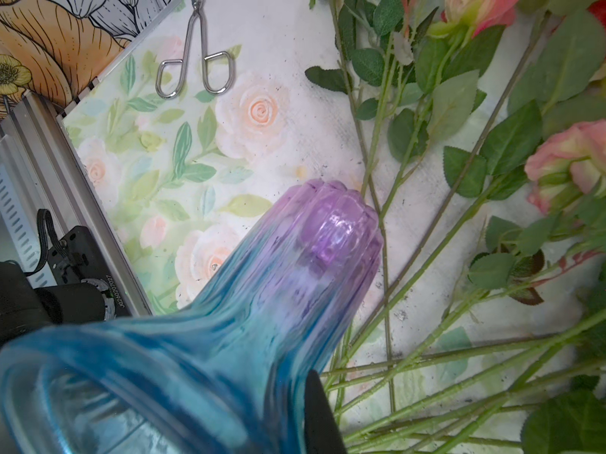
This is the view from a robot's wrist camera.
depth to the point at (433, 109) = 24.4 cm
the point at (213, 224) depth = 28.7 cm
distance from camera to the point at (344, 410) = 24.4 cm
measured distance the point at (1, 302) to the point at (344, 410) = 31.6 cm
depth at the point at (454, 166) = 25.2 cm
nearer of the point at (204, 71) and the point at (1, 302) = The point at (1, 302)
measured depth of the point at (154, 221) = 30.0 cm
